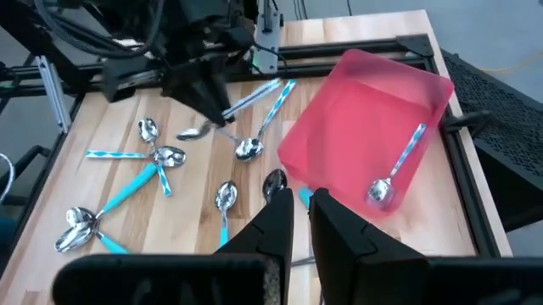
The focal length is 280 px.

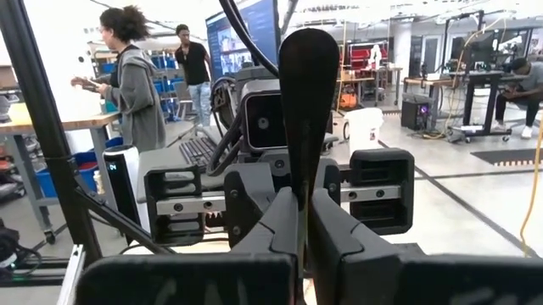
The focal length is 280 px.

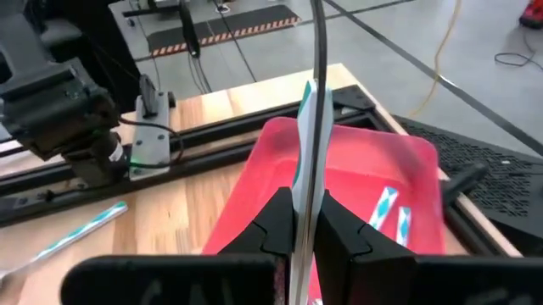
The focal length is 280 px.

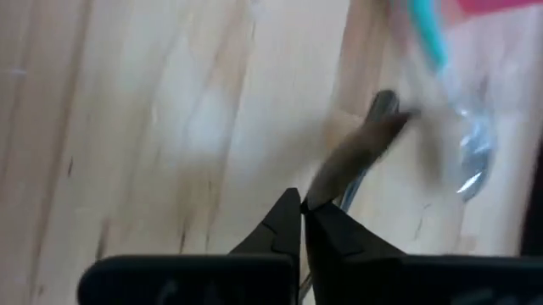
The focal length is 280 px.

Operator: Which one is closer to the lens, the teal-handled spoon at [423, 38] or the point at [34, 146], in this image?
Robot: The point at [34, 146]
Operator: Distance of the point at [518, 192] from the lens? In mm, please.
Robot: About 221 mm
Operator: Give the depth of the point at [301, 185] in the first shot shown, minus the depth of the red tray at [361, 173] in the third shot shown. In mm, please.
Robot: 108 mm
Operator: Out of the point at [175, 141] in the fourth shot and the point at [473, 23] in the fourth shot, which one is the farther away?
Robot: The point at [473, 23] in the fourth shot
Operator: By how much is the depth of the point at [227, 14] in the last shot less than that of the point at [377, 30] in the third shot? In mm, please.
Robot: 2378 mm
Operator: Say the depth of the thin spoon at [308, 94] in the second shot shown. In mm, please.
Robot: About 75 mm
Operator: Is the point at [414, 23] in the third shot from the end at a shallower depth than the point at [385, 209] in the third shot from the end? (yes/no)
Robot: No
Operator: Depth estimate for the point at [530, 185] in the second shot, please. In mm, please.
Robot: About 2635 mm
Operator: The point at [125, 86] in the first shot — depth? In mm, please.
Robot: About 255 mm
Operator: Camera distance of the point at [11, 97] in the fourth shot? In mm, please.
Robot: About 79 mm
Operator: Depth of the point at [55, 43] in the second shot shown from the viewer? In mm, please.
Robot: About 3476 mm
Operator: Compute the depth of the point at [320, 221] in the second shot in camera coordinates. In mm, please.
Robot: About 81 mm
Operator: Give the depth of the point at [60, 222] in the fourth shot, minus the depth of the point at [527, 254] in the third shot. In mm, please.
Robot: -495 mm
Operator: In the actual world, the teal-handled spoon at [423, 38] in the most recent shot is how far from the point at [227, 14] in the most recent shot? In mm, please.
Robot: About 116 mm
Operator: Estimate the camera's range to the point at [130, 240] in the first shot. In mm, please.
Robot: About 443 mm
